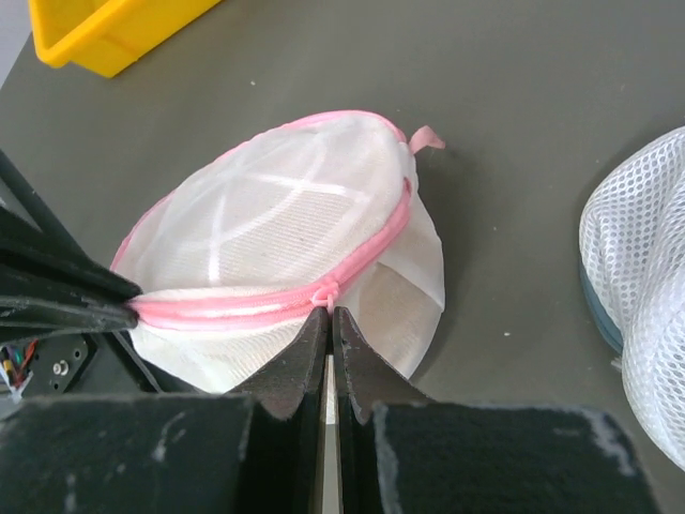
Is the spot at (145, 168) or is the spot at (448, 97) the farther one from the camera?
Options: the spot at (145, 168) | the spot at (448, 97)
the spot at (145, 168)
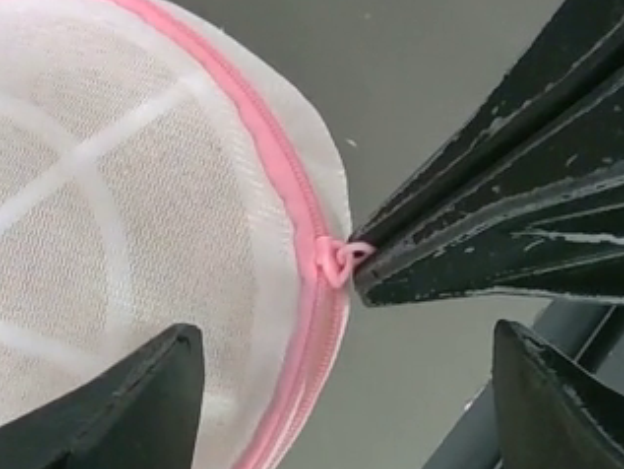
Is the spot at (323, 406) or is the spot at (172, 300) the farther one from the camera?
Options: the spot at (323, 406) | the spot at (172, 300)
the spot at (323, 406)
